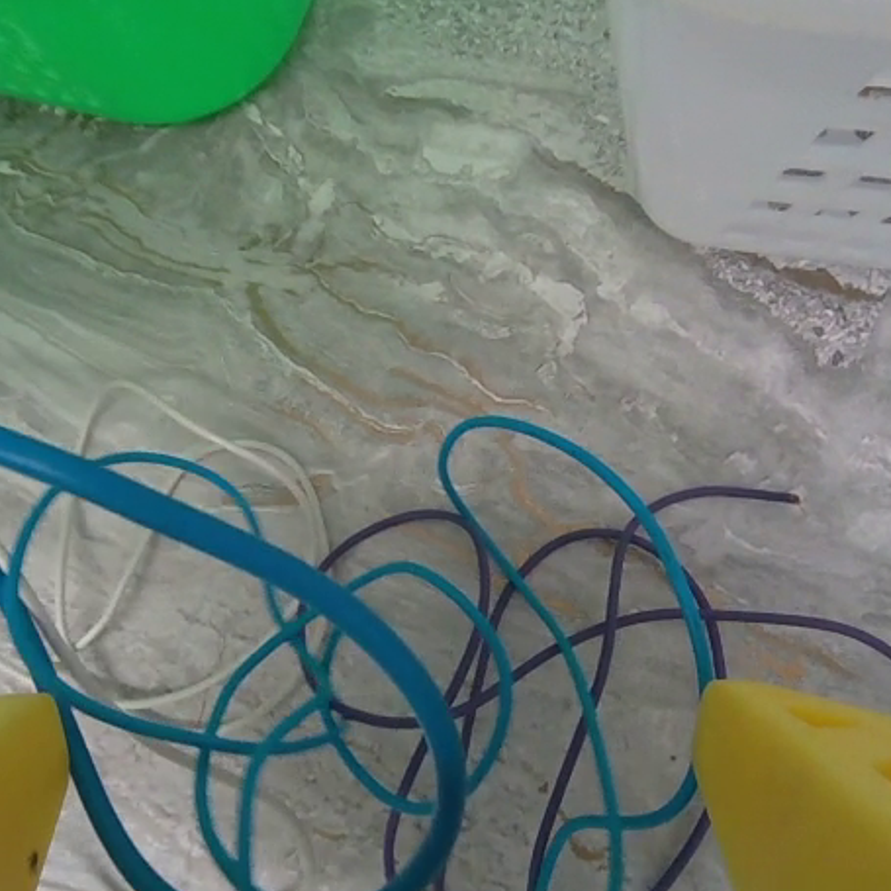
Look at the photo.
Please give the horizontal and the vertical move that line up the jaws with the white basket at (809, 102). [metres] No need to be exact. right: 0.05 / up: 0.07
In the direction the gripper is pointing, how far off is the green basket at (143, 44)? [metres] No need to be exact. Leave out the unit. 0.10
Up or down in my own frame, to aim at the green basket at (143, 44)? up
Checking: how far is the white basket at (809, 102) from my camera right now? [metres] No need to be exact. Leave out the unit. 0.09
